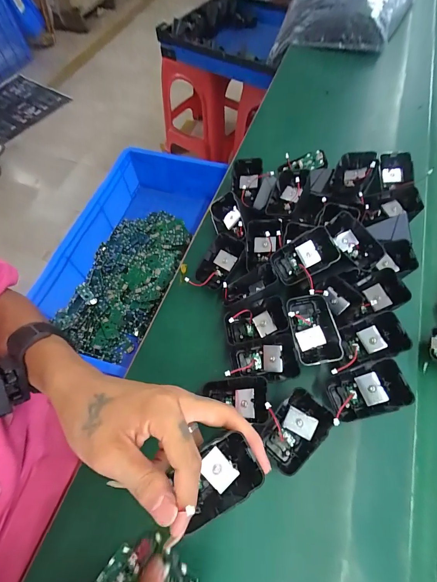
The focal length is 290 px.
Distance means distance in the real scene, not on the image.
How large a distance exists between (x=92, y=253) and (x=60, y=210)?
972 millimetres

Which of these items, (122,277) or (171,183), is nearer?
(122,277)

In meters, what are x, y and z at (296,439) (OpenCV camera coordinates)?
(0.074, 0.140, 0.275)

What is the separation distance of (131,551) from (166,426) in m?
0.154

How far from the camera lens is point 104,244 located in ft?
2.804

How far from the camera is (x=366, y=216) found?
38.0cm

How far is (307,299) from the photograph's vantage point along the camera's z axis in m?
0.310

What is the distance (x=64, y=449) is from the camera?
353 millimetres

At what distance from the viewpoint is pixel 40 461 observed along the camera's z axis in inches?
13.06

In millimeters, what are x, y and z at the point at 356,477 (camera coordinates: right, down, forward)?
(125, 169, 264)

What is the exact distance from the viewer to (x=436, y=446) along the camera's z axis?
0.938 feet

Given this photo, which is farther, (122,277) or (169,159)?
(169,159)

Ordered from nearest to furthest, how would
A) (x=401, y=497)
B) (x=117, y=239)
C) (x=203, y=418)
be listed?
1. (x=203, y=418)
2. (x=401, y=497)
3. (x=117, y=239)

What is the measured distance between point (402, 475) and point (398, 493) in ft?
0.053

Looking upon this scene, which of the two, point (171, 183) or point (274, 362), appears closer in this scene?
point (274, 362)

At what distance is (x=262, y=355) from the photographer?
31.0 cm

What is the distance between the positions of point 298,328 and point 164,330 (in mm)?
161

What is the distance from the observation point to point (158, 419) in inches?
7.50

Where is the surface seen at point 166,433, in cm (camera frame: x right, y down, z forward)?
(-3.4, 9.2, 18.8)

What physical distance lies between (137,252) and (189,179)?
286 mm

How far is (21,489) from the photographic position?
0.314 metres

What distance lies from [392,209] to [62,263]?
73.3 cm

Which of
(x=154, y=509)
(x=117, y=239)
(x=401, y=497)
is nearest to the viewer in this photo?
(x=154, y=509)
